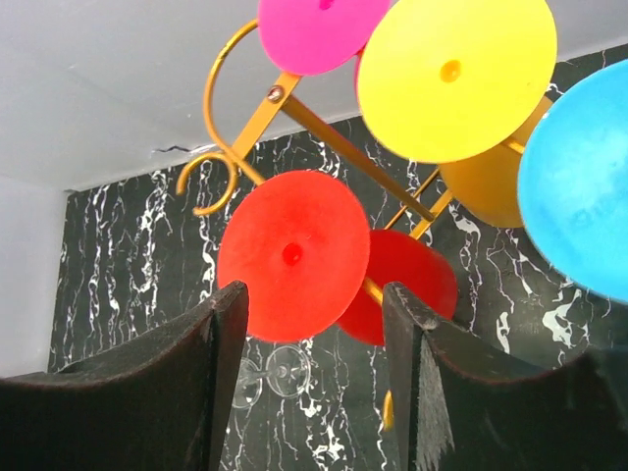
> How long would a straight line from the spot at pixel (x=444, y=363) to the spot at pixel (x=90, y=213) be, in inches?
Best guess: 35.4 inches.
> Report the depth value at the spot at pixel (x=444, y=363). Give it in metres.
It's about 0.073 metres away.
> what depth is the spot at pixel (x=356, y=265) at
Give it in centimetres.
About 17.0 centimetres.
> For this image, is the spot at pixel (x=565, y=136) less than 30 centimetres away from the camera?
yep
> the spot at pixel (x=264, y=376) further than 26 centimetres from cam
yep
